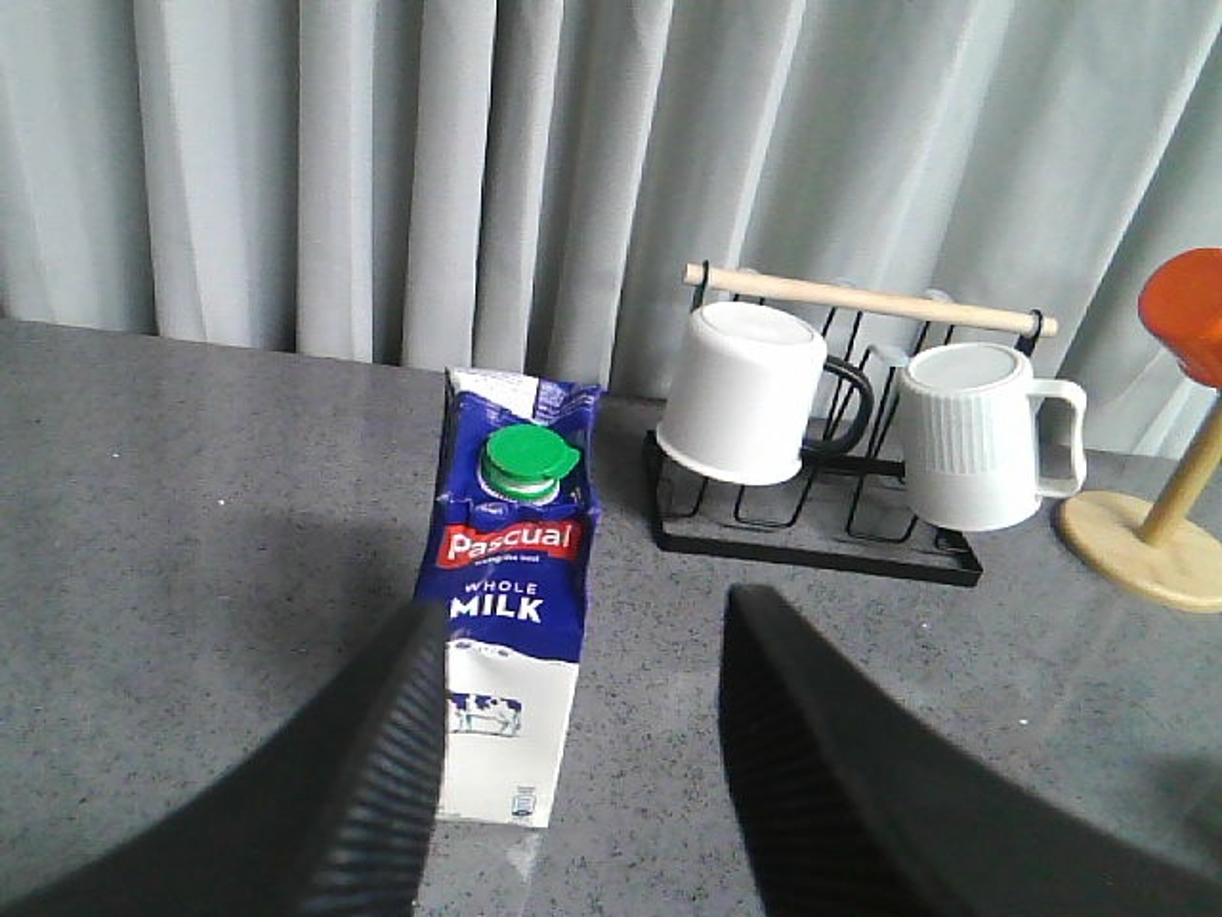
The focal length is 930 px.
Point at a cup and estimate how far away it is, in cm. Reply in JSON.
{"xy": [965, 415], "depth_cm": 57.1}
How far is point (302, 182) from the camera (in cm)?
69.0
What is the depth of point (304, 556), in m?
0.564
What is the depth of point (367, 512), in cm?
60.9
